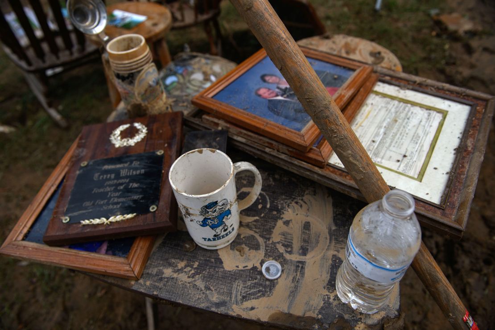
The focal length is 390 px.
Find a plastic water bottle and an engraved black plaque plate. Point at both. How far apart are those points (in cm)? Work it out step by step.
Plastic water bottle: pixel (378, 252), depth ≈ 44.2 cm
Engraved black plaque plate: pixel (116, 187), depth ≈ 58.0 cm
Difference in the image plane ≈ 35.0 cm
Depth difference = 58.0 - 44.2 = 13.8 cm
Straight-line distance = √(difference in the image plane² + depth difference²) = √(35.0² + 13.8²) = 37.6 cm
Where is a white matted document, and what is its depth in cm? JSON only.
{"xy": [410, 137], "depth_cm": 60.8}
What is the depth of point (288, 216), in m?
0.588
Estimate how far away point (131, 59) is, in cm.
64.4
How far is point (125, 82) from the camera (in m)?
0.672
